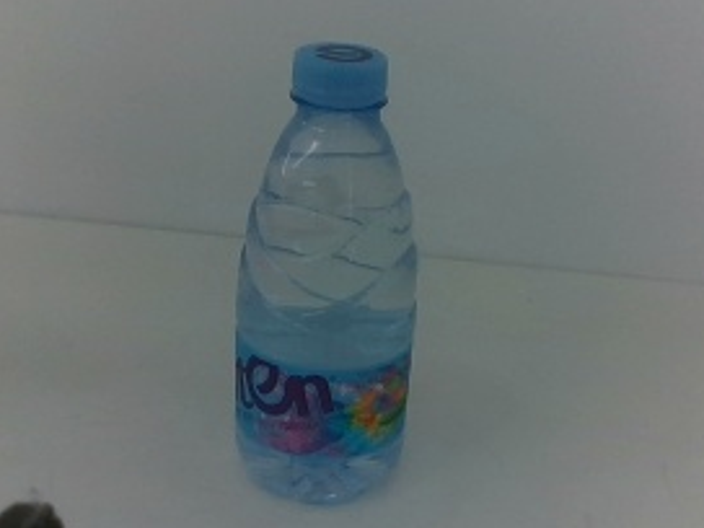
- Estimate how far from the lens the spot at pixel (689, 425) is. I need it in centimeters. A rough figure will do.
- 53 cm.
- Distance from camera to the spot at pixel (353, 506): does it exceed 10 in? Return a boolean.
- True
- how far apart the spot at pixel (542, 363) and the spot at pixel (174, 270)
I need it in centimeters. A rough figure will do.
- 20 cm.
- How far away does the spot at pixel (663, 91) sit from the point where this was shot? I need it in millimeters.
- 618 mm.
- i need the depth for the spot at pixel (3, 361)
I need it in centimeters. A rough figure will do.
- 52 cm.
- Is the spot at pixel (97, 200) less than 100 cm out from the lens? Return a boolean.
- True
